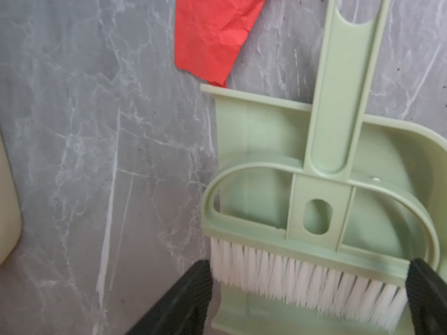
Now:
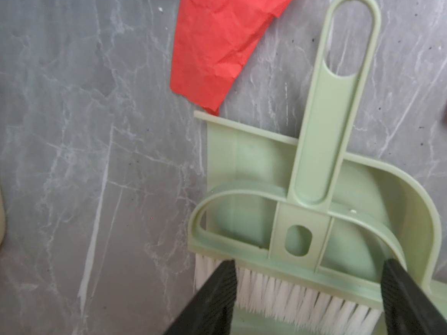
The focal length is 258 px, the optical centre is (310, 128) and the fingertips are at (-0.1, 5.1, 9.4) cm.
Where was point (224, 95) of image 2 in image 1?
[230, 66]
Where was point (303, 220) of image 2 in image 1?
[322, 193]
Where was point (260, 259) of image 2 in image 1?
[278, 240]
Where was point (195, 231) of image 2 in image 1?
[209, 213]
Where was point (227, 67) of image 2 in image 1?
[233, 33]
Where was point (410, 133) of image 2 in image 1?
[433, 94]
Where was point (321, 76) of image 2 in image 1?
[335, 26]
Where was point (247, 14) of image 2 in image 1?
out of view
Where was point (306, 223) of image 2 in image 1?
[324, 196]
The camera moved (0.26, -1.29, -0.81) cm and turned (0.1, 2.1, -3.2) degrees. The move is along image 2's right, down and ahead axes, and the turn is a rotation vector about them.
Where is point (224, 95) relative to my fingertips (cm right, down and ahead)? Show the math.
Same point in image 1: (230, 66)
Lens distortion: small
With the camera's turn undone = (230, 66) rotated by (-0.1, -2.1, 3.2) degrees = (223, 61)
Shift in y = 61 − 95 = -34 px
Pixels from centre = 61 − 128 = -67 px
Depth = (focal length × move down − pixels from centre × move ahead) ÷ shift = (258 × (-1.29) − (-67) × (-0.81)) ÷ (-34) = (-332.82 − 54.27) ÷ (-34) = -387.09 ÷ (-34) = 11.4 cm
Right of the camera ≈ -3.8 cm
Down from the camera ≈ -1.3 cm
From the fingertips = (right, down, depth) − fingertips = (-3.8, -1.3, 11.4) − (-0.1, 5.1, 9.4) = (-3.7, -6.4, 2.0) cm
Is that point where the fingertips would close? no
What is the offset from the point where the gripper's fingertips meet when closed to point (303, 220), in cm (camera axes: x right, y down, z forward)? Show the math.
Same point in image 1: (322, 193)
Lens distortion: small
With the camera's turn undone = (322, 193) rotated by (-0.1, -2.1, 3.2) degrees = (309, 194)
Shift in y = 194 − 220 = -26 px
Pixels from centre = 194 − 128 = 66 px
Depth = (focal length × move down − pixels from centre × move ahead) ÷ shift = (258 × (-1.29) − 66 × (-0.81)) ÷ (-26) = (-332.82 − (-53.46)) ÷ (-26) = -279.36 ÷ (-26) = 10.7 cm
Right of the camera ≈ -0.3 cm
Down from the camera ≈ 3.6 cm
From the fingertips = (right, down, depth) − fingertips = (-0.3, 3.6, 10.7) − (-0.1, 5.1, 9.4) = (-0.2, -1.5, 1.3) cm
Is that point where the fingertips would close? no
